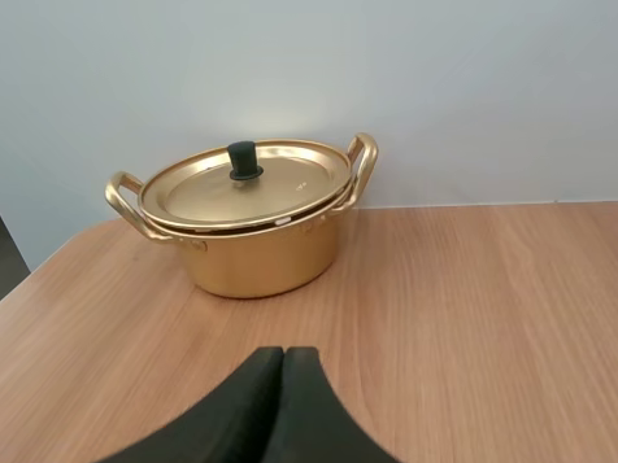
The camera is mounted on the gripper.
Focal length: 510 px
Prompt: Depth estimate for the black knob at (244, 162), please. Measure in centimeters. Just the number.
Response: 39.4

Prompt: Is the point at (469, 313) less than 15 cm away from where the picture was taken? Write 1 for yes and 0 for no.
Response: 0

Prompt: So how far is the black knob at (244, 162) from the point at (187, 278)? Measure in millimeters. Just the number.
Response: 112

